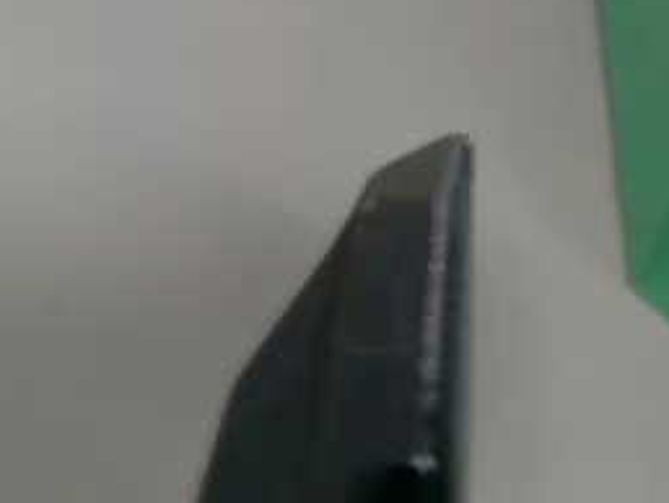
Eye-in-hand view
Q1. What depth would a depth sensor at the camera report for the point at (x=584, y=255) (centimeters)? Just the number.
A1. 16.4

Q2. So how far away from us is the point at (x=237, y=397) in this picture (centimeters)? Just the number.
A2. 7.0

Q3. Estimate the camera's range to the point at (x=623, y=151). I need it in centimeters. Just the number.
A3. 16.7

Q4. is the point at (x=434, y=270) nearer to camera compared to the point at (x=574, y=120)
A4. yes

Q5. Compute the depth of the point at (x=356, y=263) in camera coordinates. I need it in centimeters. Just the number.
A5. 7.3

